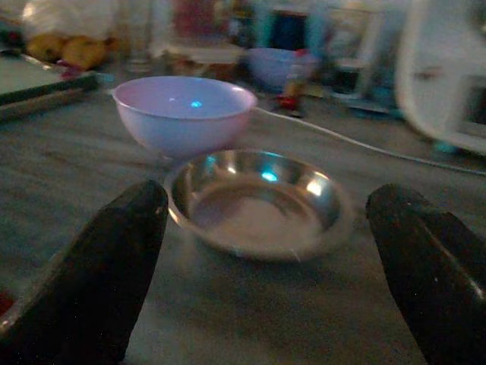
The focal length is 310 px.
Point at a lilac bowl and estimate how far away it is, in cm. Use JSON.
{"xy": [164, 127], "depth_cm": 25.2}
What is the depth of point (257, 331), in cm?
15.5
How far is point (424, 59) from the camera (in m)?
0.404
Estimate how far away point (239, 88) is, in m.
0.344
